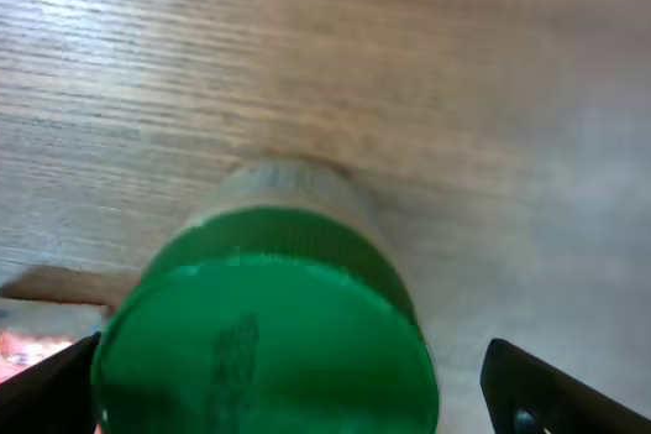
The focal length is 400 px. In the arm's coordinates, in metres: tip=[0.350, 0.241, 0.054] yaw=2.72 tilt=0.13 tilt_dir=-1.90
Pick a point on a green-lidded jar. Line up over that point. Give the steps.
Green-lidded jar: pixel (262, 323)
Spot straight below the gripper: (294, 358)
Gap right in the picture: about -0.004 m
Gap up in the picture: about 0.022 m
Picture right, in the arm's axes = (cos(yaw), sin(yaw)) = (cos(2.72), sin(2.72)) = (-0.912, 0.409)
Picture up, in the arm's axes = (-sin(yaw), cos(yaw)) = (-0.409, -0.912)
Move = gap right * picture right + gap up * picture up = -0.004 * (-0.912, 0.409) + 0.022 * (-0.409, -0.912) = (-0.005, -0.022) m
New position = tip + move = (0.350, 0.241) + (-0.005, -0.022) = (0.345, 0.219) m
Distance to move = sqrt((-0.005)^2 + (-0.022)^2) = 0.023 m
Lined up to begin with (within 0.02 m)? 0.023 >= 0.02, so no
